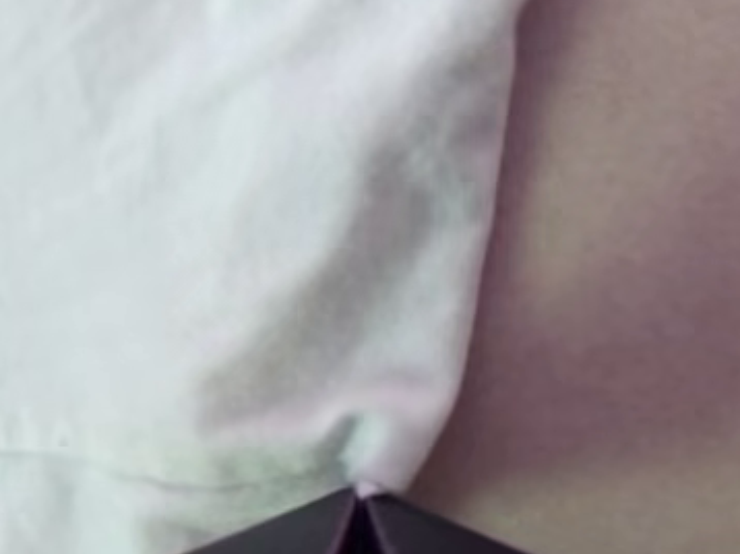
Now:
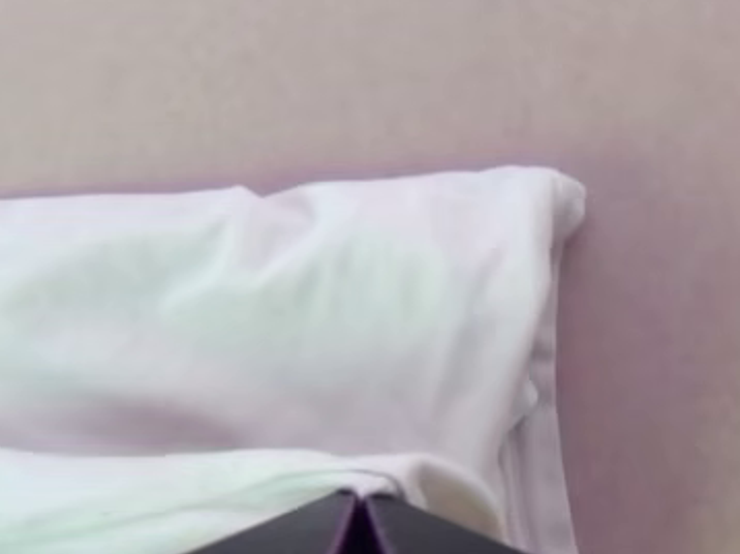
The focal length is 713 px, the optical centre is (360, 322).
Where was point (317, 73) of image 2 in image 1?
out of view
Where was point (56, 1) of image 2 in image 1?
out of view
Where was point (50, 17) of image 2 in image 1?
out of view
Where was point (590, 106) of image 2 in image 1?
out of view
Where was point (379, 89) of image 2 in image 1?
out of view
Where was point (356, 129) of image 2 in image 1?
out of view
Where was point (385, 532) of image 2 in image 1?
on the gripper
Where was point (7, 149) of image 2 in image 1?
out of view
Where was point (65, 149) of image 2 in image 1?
out of view
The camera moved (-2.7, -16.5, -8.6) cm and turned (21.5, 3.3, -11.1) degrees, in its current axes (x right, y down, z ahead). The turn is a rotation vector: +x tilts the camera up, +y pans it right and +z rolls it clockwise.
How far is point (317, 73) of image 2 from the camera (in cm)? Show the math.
In image 1: out of view, so can't triangulate
Depth: about 25.6 cm
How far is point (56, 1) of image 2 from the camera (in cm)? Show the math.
In image 1: out of view, so can't triangulate
Depth: about 28.8 cm
